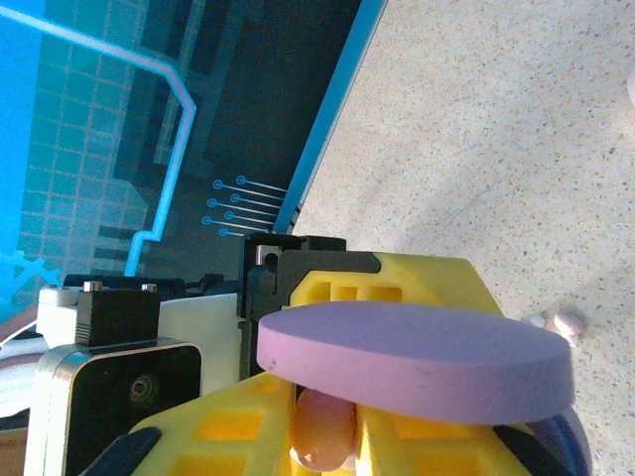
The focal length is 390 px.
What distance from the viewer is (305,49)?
644 millimetres

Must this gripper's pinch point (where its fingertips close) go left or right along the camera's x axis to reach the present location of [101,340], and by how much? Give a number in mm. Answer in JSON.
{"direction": "left", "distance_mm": 65}

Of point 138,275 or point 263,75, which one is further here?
point 138,275

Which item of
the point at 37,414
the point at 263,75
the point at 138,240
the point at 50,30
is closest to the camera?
the point at 37,414

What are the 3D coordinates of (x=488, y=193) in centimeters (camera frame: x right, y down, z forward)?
(17.2, -4.9, 39.2)

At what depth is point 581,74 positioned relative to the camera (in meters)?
0.33

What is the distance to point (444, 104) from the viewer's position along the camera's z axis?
456mm

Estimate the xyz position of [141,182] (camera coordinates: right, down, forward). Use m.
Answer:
(-0.293, -0.098, 0.639)

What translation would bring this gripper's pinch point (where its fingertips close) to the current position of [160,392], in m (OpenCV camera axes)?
(-0.049, 0.010, 0.022)

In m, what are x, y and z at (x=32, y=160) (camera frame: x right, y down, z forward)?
(-0.414, -0.118, 0.555)

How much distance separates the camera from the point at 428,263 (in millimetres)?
106

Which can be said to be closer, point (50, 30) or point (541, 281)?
point (541, 281)

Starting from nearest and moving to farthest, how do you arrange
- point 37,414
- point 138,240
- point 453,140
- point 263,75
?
1. point 37,414
2. point 453,140
3. point 263,75
4. point 138,240

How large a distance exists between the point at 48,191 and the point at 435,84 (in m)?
0.58

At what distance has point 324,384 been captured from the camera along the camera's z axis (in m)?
0.06

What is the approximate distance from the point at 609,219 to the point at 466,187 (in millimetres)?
139

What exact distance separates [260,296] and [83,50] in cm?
55.7

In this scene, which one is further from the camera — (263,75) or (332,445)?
(263,75)

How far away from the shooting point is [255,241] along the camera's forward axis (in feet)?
0.52

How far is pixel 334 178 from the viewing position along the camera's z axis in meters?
0.62

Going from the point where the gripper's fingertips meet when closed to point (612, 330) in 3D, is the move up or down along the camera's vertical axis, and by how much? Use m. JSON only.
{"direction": "down", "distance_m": 0.033}

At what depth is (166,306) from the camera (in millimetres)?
144

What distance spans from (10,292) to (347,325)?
764 millimetres

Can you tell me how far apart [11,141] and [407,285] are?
64.3cm

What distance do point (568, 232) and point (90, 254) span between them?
69.0 centimetres

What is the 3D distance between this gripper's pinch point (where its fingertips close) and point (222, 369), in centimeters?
7.0

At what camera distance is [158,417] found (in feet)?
0.22
